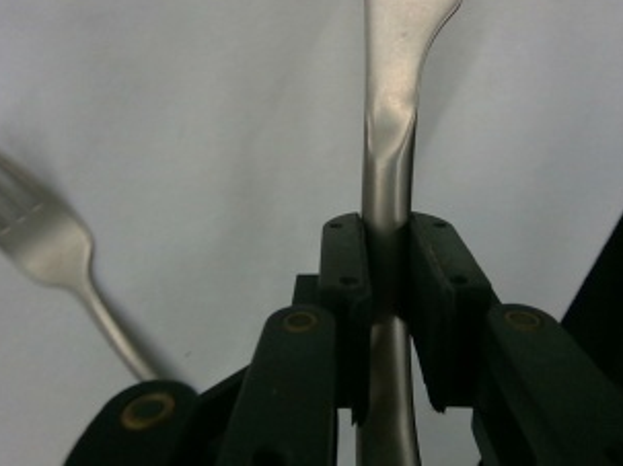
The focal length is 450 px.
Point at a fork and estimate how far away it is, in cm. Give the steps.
Pixel: (33, 241)
Endpoints: (14, 262), (65, 202)
Span in the image = √((65 - 14)² + (262 - 202)²) = 79 px
Physical span ≈ 2.4 cm
Depth = focal length · physical span / span in the image = 450 · 2.4 / 79 = 13.7 cm
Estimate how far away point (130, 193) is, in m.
0.14
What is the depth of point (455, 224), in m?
0.15
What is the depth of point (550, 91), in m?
0.16
